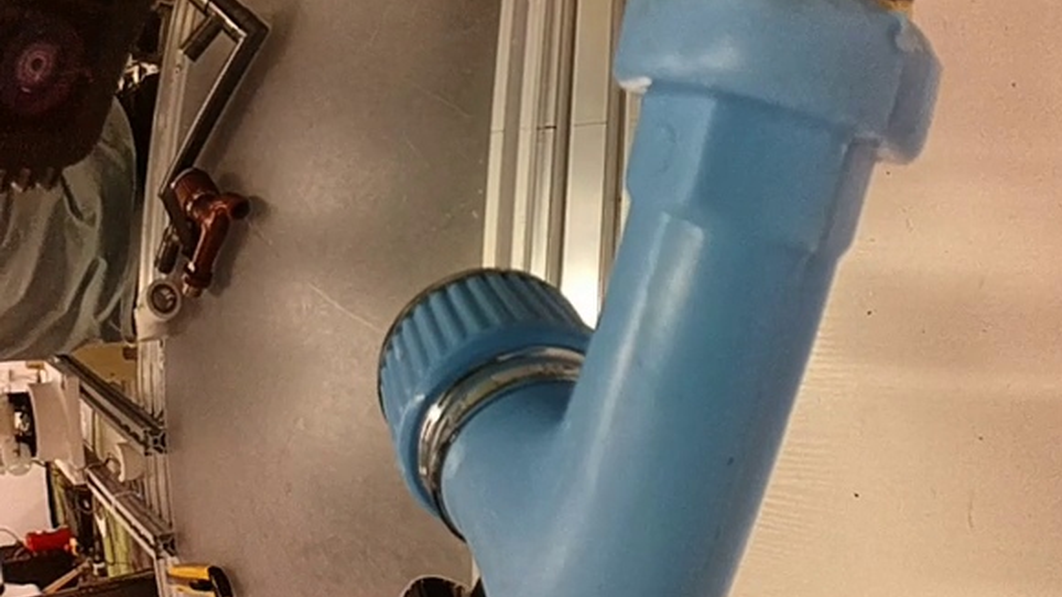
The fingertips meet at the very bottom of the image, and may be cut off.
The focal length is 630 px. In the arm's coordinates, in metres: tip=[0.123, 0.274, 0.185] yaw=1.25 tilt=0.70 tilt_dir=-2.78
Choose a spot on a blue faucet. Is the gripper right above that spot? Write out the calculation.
Blue faucet: at (599, 462)
Spot straight below the gripper: (782, 418)
Gap right in the image ≈ 0.021 m (as if seen from straight overhead; perspective puts the point's pixel left of the landing spot)
Gap up in the image ≈ 0.032 m (as if seen from straight overhead; perspective puts the point's pixel below the landing spot)
Image right, in the arm's axes = (cos(yaw), sin(yaw)) = (cos(1.25), sin(1.25)) = (0.315, 0.949)
Image up, in the arm's axes = (-sin(yaw), cos(yaw)) = (-0.949, 0.315)
Move = gap right × image right + gap up × image up = 0.021 × (0.315, 0.949) + 0.032 × (-0.949, 0.315) = (-0.024, 0.030) m
New position = tip + move = (0.123, 0.274) + (-0.024, 0.030) = (0.099, 0.304) m
Length of the move = √((-0.024)² + 0.030²) = 0.038 m
Lined up (within 0.02 m)? 0.038 ≥ 0.02, so no
